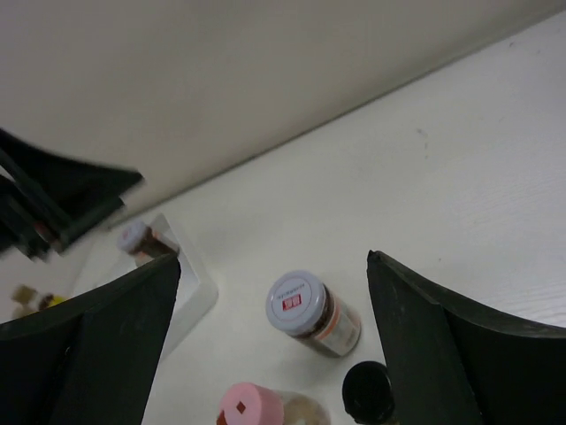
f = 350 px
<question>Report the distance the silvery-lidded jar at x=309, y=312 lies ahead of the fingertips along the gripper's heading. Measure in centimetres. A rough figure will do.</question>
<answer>Looks like 5 centimetres.</answer>
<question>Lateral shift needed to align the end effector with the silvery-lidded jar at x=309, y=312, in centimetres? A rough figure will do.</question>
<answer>My estimate is 3 centimetres right.</answer>
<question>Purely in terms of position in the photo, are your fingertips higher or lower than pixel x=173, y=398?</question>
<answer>The fingertips are higher in the photo.</answer>
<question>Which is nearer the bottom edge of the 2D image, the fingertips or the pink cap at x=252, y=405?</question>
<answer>The pink cap at x=252, y=405 is closer to the bottom edge than the fingertips.</answer>
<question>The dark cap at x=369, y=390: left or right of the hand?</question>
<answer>The dark cap at x=369, y=390? right.</answer>
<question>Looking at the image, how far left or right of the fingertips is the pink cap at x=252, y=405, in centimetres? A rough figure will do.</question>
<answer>2 centimetres left, roughly.</answer>
